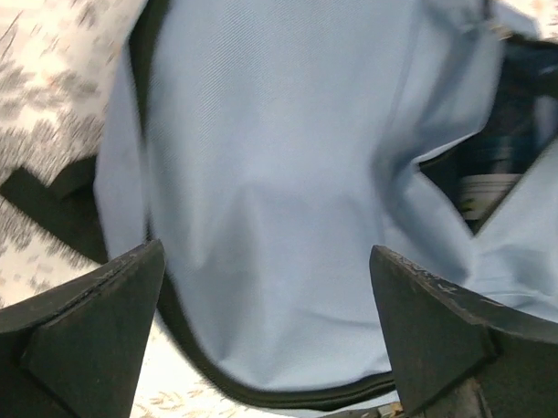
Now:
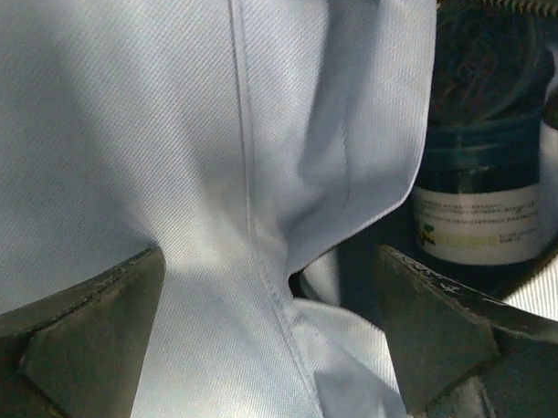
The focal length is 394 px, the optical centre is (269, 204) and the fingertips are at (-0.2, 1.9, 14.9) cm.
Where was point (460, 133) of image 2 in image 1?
[500, 139]
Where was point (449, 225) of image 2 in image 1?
[485, 195]
